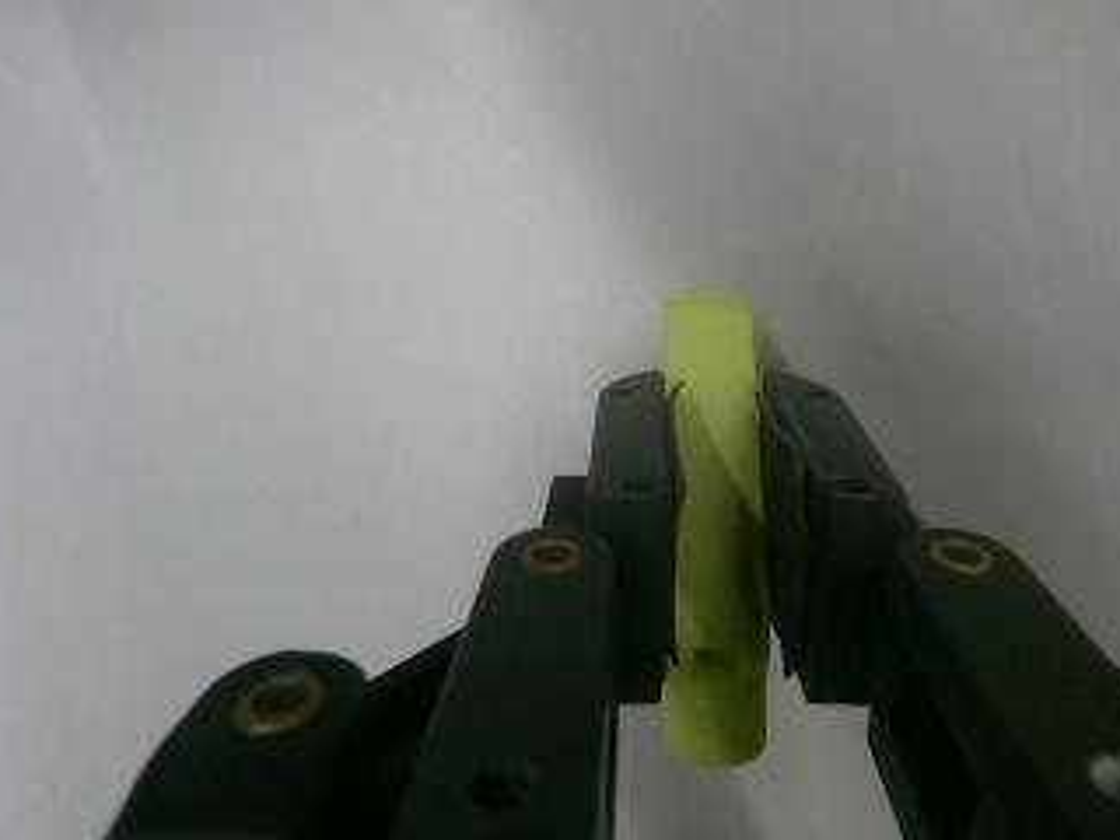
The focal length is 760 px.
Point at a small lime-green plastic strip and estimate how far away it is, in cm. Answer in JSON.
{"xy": [719, 673], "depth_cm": 8.8}
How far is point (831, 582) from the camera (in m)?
0.076
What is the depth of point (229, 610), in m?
0.127
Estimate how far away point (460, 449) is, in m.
0.133
